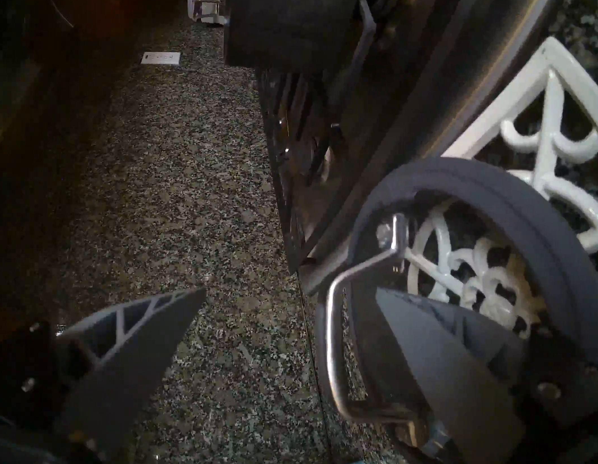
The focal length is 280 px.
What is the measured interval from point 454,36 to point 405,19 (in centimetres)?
10.8

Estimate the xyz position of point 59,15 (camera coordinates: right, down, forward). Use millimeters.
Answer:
(-759, -679, 610)

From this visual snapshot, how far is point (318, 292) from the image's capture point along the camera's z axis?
15.94 inches

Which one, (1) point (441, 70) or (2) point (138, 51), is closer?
(1) point (441, 70)

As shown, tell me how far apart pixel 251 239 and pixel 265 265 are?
2.26 inches

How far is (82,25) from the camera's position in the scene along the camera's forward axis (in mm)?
677

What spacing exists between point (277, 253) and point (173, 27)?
36.33 inches

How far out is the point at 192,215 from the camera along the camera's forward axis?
1.678 feet

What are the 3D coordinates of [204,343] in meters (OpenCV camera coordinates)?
(-0.145, 0.173, 0.412)

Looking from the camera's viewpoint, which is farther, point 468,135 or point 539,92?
point 468,135

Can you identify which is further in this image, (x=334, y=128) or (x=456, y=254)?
(x=334, y=128)

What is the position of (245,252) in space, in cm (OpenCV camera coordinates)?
(-9.7, 3.8, 50.1)

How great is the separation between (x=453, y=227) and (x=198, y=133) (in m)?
0.612

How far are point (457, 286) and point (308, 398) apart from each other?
1.165ft

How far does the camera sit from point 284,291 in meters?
0.482

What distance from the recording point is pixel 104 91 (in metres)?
0.618

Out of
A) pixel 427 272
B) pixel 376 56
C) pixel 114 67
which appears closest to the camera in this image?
pixel 427 272

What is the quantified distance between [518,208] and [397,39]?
0.205 metres

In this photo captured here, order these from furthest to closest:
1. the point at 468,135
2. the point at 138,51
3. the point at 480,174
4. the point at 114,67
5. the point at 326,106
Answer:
the point at 138,51 > the point at 114,67 > the point at 326,106 > the point at 468,135 > the point at 480,174

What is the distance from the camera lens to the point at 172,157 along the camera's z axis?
56.5cm

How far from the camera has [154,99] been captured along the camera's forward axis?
2.095ft

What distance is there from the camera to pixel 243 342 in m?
0.427

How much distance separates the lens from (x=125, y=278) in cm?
42.7
